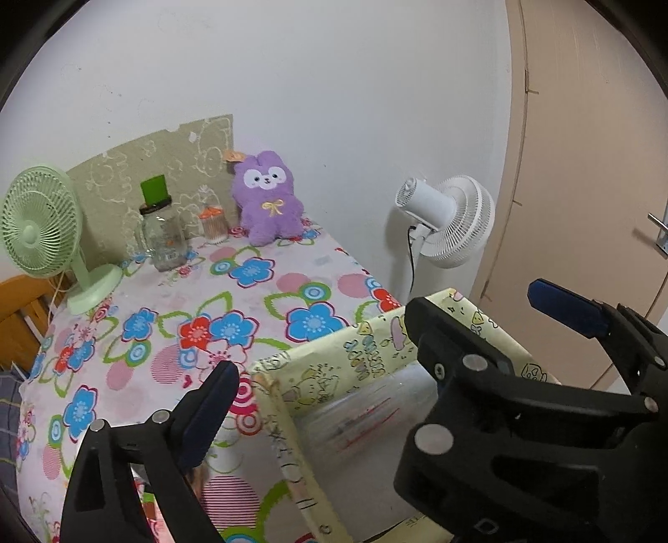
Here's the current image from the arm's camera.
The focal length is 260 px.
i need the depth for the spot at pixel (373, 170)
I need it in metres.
The depth is 0.694 metres.
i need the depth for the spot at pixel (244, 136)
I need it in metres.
The depth is 0.493 metres.
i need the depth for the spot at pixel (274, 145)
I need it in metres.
The depth is 0.539 metres.
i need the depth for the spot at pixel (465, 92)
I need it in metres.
The depth is 0.632 metres.
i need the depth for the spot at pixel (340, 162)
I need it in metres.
The depth is 0.639 metres.
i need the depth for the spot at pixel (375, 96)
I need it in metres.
The depth is 0.555 metres.
